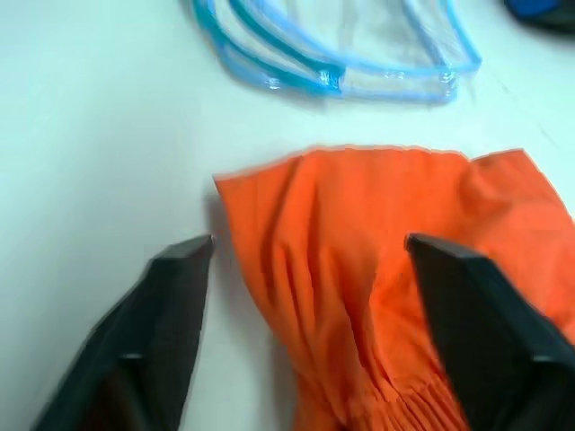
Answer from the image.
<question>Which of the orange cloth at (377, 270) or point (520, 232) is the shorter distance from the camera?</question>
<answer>The orange cloth at (377, 270).</answer>
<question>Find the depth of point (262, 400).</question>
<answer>Approx. 11.0 centimeters.</answer>
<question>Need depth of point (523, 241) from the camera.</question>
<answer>Approx. 15.0 centimeters.</answer>
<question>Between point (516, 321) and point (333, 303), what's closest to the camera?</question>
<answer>Point (516, 321).</answer>
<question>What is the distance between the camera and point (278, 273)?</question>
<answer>Approx. 10.8 centimeters.</answer>
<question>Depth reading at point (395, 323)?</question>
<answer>Approx. 11.7 centimeters.</answer>
